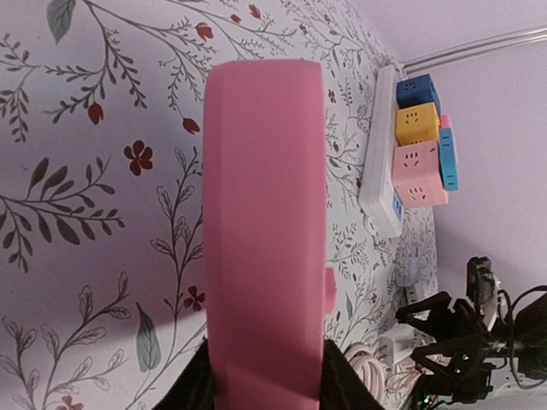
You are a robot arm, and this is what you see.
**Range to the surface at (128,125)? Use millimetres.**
134

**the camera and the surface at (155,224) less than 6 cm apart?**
no

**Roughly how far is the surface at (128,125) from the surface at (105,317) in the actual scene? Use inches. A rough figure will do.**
4

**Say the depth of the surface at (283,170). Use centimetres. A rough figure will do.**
7

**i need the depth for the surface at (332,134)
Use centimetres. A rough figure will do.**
29

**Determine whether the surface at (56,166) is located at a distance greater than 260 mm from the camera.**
no

